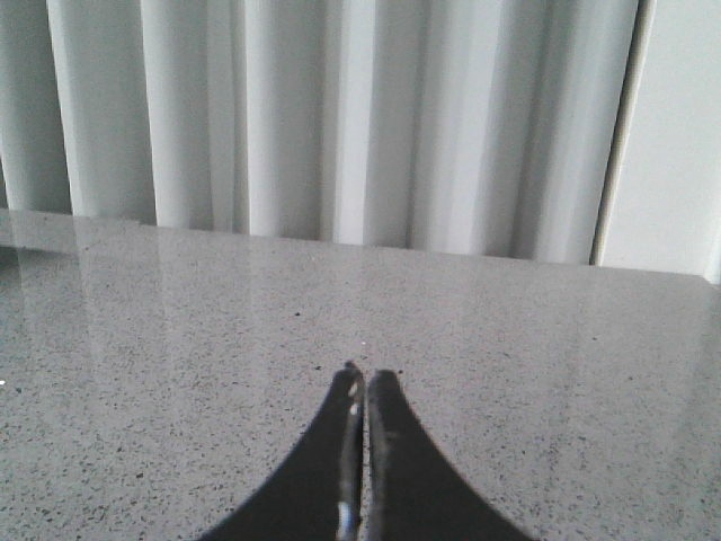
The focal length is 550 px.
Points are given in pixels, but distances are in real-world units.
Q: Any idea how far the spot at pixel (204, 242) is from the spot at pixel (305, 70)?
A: 0.235 meters.
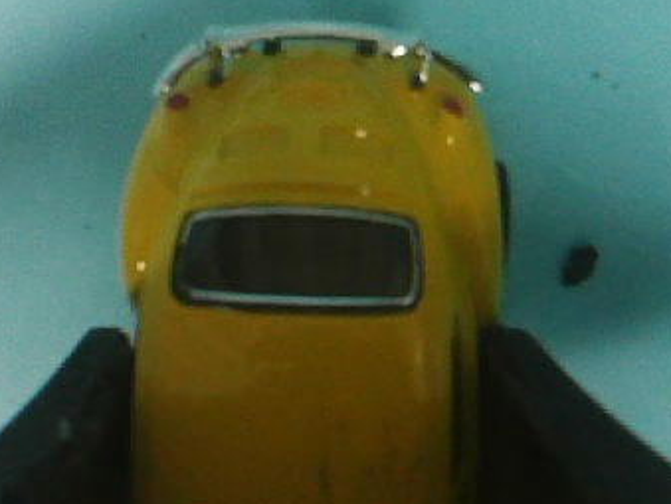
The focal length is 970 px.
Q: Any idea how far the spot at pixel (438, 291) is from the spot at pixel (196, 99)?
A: 0.038 meters.
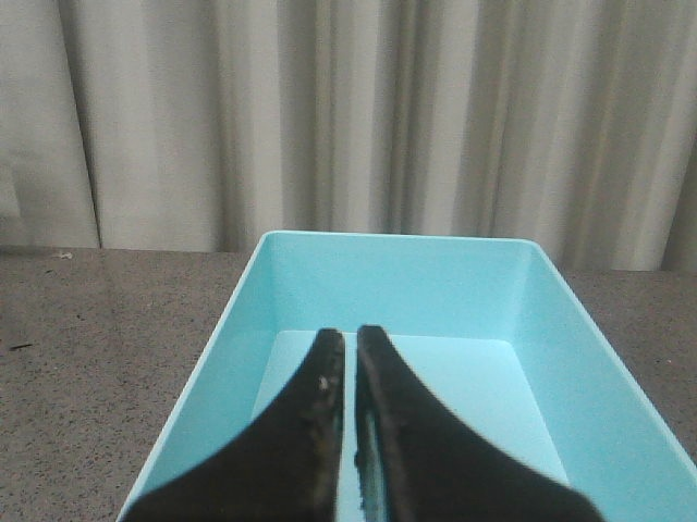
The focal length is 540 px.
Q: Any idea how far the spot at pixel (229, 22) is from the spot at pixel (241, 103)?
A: 0.087 meters.
